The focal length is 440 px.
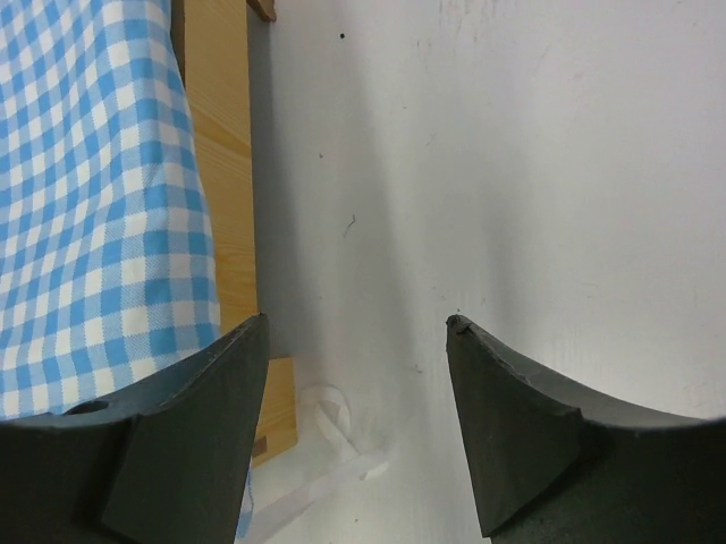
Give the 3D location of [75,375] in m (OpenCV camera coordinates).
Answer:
(-0.118, 0.042, 0.180)

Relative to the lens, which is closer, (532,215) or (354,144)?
(532,215)

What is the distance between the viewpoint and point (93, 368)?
0.579ft

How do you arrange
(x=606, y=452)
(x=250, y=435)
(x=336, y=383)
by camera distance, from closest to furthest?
(x=606, y=452)
(x=250, y=435)
(x=336, y=383)

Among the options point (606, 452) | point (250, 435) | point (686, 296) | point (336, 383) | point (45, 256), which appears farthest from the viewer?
point (336, 383)

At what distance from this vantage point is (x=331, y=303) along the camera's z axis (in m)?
0.32

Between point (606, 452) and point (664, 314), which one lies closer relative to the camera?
point (606, 452)

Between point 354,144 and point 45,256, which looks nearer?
point 45,256

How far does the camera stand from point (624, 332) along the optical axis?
25.8 cm

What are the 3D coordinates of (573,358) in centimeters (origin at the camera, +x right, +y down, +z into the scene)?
(12.7, 5.1, 26.5)

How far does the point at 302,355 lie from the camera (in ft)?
1.05

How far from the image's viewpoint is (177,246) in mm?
186

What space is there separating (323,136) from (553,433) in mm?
299

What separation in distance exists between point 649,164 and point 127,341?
295 millimetres

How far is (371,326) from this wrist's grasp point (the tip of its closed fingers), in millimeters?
157

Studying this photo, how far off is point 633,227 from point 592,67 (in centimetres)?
10.6

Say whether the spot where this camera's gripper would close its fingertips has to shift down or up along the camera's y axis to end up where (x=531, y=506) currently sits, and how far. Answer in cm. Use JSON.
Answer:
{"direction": "down", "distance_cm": 2.4}

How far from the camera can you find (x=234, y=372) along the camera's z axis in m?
0.11

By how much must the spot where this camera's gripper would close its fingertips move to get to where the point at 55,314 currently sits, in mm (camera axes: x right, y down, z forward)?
(-133, 1, 43)

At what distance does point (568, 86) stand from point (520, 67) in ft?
0.11

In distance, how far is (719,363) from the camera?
243 millimetres

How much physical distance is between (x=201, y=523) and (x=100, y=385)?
4.49 inches

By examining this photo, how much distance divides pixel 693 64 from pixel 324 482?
1.158 ft

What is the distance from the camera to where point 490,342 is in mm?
115

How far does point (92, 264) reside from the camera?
0.617ft

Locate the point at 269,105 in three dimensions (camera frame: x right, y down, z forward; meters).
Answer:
(-0.074, -0.133, 0.350)

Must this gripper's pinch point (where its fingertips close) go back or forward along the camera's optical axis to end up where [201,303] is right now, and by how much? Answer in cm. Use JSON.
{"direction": "forward", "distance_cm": 4.0}
